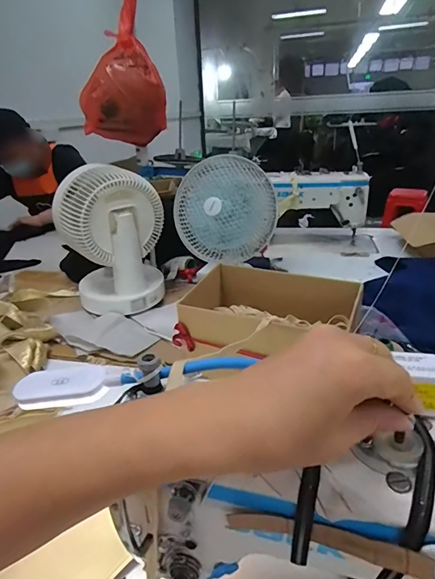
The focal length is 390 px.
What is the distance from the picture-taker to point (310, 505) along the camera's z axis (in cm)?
24.4

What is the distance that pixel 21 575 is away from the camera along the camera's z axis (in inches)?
15.97

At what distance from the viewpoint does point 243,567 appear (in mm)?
403

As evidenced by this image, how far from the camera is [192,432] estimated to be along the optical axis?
194 millimetres

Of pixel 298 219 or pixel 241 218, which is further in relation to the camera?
pixel 298 219

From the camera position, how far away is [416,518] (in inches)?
8.92

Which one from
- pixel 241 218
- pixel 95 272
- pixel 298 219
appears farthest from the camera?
pixel 298 219

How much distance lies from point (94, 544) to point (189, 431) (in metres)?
0.332

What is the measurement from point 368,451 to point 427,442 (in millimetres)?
37

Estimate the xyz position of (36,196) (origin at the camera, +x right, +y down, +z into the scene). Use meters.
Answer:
(-0.856, -0.445, 1.837)

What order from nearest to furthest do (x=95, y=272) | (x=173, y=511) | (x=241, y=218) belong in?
(x=173, y=511) → (x=241, y=218) → (x=95, y=272)

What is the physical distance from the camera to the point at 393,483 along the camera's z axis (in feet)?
0.784

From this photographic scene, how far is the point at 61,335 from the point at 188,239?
0.318 meters

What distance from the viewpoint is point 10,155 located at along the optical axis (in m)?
1.622

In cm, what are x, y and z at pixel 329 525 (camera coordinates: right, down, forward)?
(6.6, 13.9, 24.2)

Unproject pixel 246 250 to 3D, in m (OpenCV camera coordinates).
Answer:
(0.058, -0.081, 0.804)

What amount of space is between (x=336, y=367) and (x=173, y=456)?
9.1 centimetres

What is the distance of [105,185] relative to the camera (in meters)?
0.792

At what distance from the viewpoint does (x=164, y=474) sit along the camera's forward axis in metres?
0.195

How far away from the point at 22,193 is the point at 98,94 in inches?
47.70

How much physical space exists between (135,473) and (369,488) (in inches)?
5.43

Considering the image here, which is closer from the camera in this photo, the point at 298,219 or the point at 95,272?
the point at 95,272

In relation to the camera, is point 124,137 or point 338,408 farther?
point 124,137
